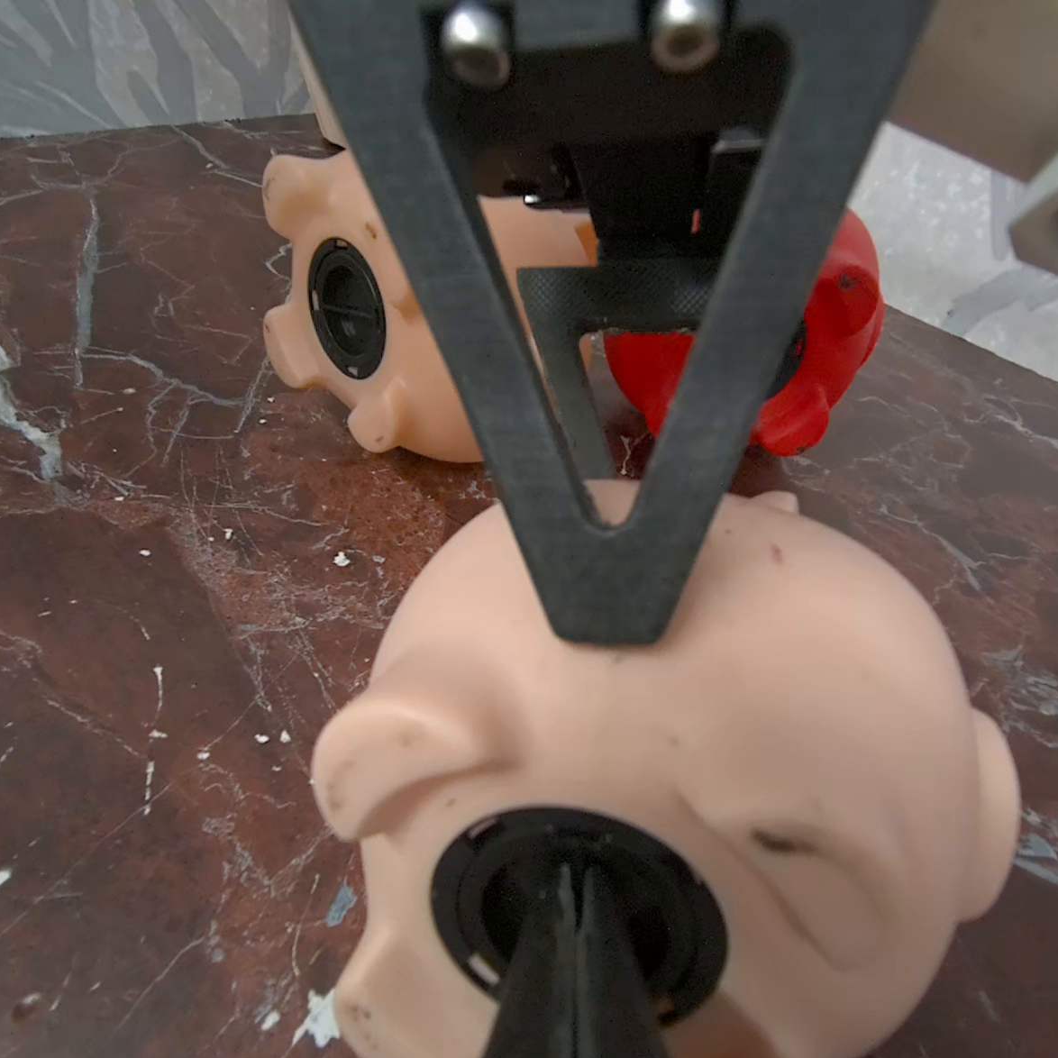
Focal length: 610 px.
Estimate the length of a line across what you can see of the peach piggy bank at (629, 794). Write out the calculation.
Real size ≈ 11.0 cm
Opposite edges: (323, 810), (1015, 774)
Size in the image = sqrt((1015 - 323)^2 + (810 - 774)^2) = 693 px
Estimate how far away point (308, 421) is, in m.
0.27
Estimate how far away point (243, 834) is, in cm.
15.4
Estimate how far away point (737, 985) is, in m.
0.09
